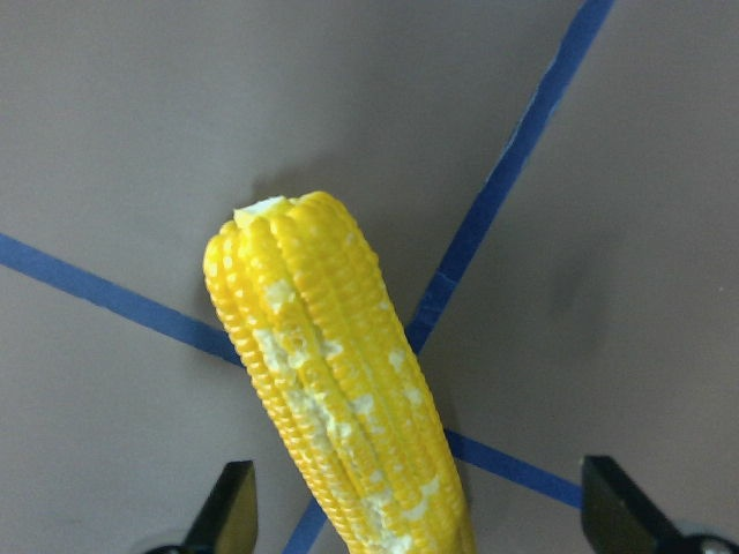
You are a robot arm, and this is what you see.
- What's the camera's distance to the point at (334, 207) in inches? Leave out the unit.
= 6.1
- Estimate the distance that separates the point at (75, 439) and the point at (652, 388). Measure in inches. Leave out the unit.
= 9.0
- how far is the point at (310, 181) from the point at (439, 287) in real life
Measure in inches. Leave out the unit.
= 2.4
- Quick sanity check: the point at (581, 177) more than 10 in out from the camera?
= No.
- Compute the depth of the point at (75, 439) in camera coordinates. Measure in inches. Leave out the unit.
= 7.8
